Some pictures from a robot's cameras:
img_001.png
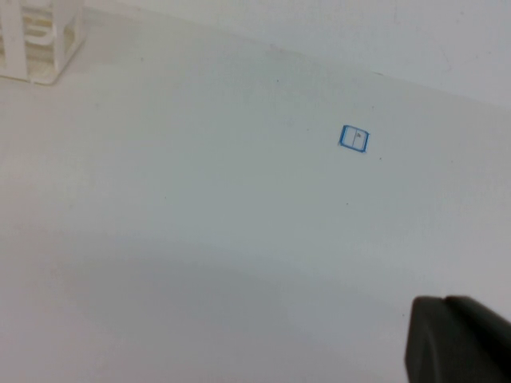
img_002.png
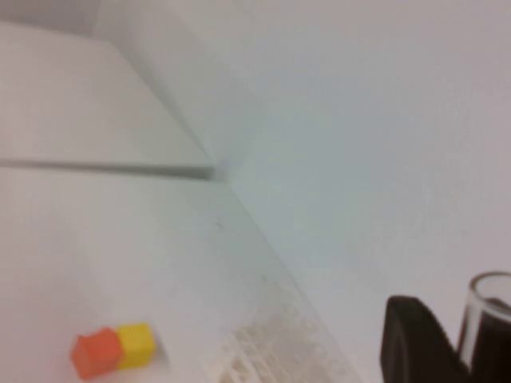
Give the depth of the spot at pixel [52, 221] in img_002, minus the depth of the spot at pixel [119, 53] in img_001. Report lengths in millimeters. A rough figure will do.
208 millimeters
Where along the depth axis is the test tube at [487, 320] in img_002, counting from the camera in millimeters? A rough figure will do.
104 millimeters
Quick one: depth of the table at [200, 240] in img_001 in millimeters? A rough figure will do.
278 millimeters
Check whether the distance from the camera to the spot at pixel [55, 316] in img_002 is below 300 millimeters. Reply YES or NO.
NO
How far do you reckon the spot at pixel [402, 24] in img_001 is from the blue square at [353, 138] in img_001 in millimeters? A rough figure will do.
138 millimeters
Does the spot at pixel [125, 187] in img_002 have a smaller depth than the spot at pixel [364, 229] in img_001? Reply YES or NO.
NO
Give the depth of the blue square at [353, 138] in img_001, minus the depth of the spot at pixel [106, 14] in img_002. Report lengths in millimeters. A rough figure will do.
-784 millimeters
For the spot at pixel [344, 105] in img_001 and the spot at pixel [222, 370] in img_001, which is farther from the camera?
The spot at pixel [344, 105] in img_001
